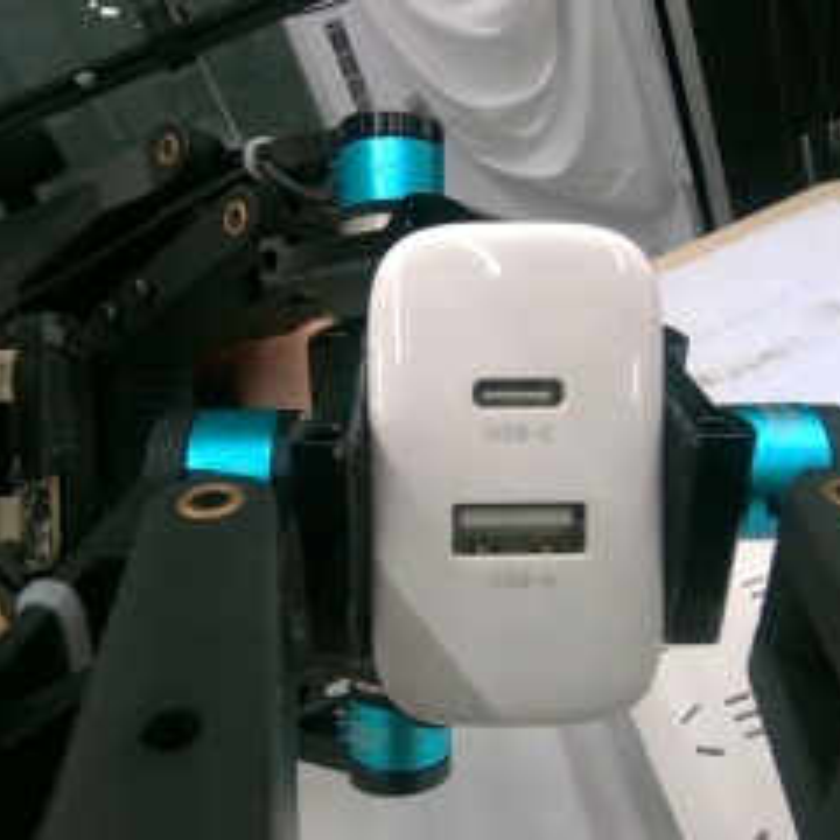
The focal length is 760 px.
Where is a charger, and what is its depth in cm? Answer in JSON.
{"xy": [516, 323], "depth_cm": 8.4}
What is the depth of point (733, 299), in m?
0.52
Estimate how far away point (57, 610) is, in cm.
6.9
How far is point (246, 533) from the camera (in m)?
0.07
